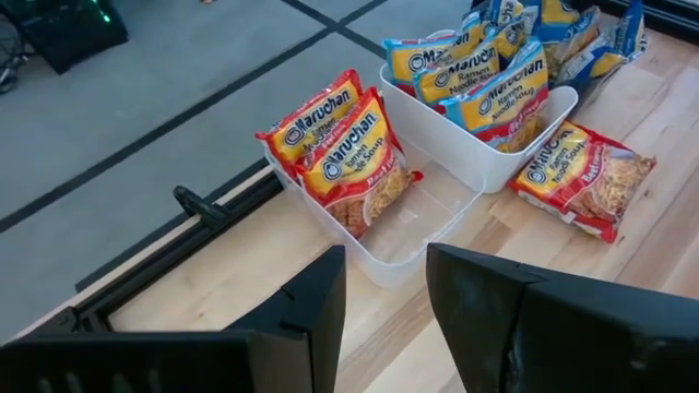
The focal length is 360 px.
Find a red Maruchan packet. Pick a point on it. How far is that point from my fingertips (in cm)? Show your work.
Where the fingertips would meet: pixel (385, 262), depth: about 11.0 cm
Red Maruchan packet: pixel (355, 175), depth: about 36.0 cm
Forward = object depth - fingertip depth = 36.0 - 11.0 = 25.0 cm
Right of the fingertips: about -0.7 cm
Down from the fingertips: about -4.5 cm
Straight-line distance = sqrt(forward^2 + right^2 + down^2) = sqrt(25.0^2 + (-0.7)^2 + (-4.5)^2) = 25.4 cm
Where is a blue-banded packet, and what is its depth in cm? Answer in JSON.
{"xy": [411, 54], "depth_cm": 40.6}
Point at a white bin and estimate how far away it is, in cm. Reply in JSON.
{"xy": [460, 152], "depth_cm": 38.7}
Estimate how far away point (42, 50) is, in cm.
180.7
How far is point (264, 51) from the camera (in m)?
1.930
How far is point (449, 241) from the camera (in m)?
0.385
